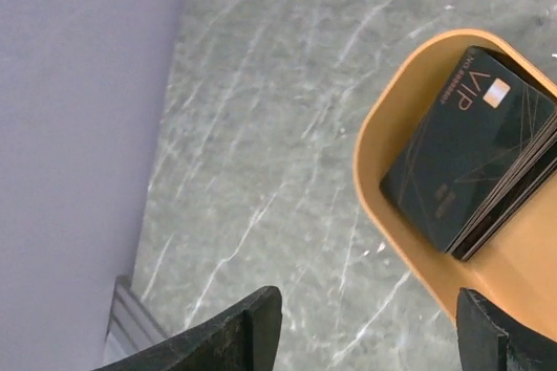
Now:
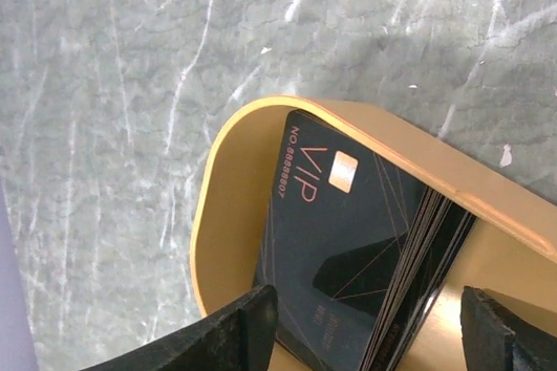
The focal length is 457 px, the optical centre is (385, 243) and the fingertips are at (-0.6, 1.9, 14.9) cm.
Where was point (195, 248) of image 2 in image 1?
[364, 130]
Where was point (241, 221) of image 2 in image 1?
[401, 117]
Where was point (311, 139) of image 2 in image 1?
[479, 67]
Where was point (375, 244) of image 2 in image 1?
[503, 145]
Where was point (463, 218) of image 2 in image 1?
out of view
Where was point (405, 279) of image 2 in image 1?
[514, 177]
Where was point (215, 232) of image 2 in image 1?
[383, 118]
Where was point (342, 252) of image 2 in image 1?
[476, 147]
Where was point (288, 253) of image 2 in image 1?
[433, 143]
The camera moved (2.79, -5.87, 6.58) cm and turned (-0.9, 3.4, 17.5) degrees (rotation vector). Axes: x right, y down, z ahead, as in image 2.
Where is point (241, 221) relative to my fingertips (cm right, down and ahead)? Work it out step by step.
Same point in image 1: (401, 117)
Lens distortion: small
Without the rotation = (401, 117) rotated by (0.9, -3.4, -17.5) degrees = (334, 114)
Parallax in y = 114 - 221 = -107 px
Pixels from centre = 114 - 243 = -129 px
Depth = (focal length · move down - pixels from centre · move ahead) / parallax = (457 · (-5.87) - (-129) · 6.58) / (-107) = (-2682.59 - (-848.82)) / (-107) = -1833.77 / (-107) = 17.1 cm
Right of the camera = (x - centre x) · depth / focal length = (241 - 385) · 17.1 / 457 = -5.4 cm
Down from the camera = (y - centre y) · depth / focal length = (221 - 243) · 17.1 / 457 = -0.8 cm
Offset = (right, down, depth) - fingertips = (-5.4, -0.8, 17.1) - (-0.6, 1.9, 14.9) = (-4.8, -2.7, 2.2) cm
Would the fingertips close on that exact spot? no
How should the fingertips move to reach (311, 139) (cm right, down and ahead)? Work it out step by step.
Same point in image 1: (479, 67)
Lens distortion: small
Without the rotation = (479, 67) rotated by (0.9, -3.4, -17.5) degrees = (394, 44)
Parallax in y = 44 - 139 = -95 px
Pixels from centre = 44 - 243 = -199 px
Depth = (focal length · move down - pixels from centre · move ahead) / parallax = (457 · (-5.87) - (-199) · 6.58) / (-95) = (-2682.59 - (-1309.42)) / (-95) = -1373.17 / (-95) = 14.5 cm
Right of the camera = (x - centre x) · depth / focal length = (311 - 385) · 14.5 / 457 = -2.3 cm
Down from the camera = (y - centre y) · depth / focal length = (139 - 243) · 14.5 / 457 = -3.3 cm
Offset = (right, down, depth) - fingertips = (-2.3, -3.3, 14.5) - (-0.6, 1.9, 14.9) = (-1.7, -5.2, -0.4) cm
Would the fingertips close on that exact spot? no
